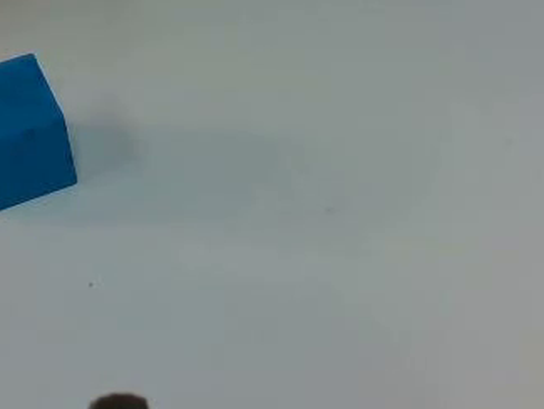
Point [272, 344] and point [534, 123]: which is further from the camera? Format: JSON -> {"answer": "point [534, 123]"}
Now find how far the blue cube at [9, 133] is from point [272, 344]. (in m) Format: JSON -> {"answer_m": 0.15}
is point [280, 88] nearer to camera compared to the blue cube at [9, 133]
Format: JSON -> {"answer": false}
I need to know which of point [144, 151] and point [248, 401] is farther from the camera. Format: JSON -> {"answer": "point [144, 151]"}
What's the length of the vector from point [280, 88] to point [248, 401] in m? Format: JSON -> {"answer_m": 0.19}
How far does point [345, 190] lie from the point of view of this shot in m? Format: JSON -> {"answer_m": 0.51}
what depth is point [24, 334] at
(in m) Format: JSON -> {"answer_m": 0.45}
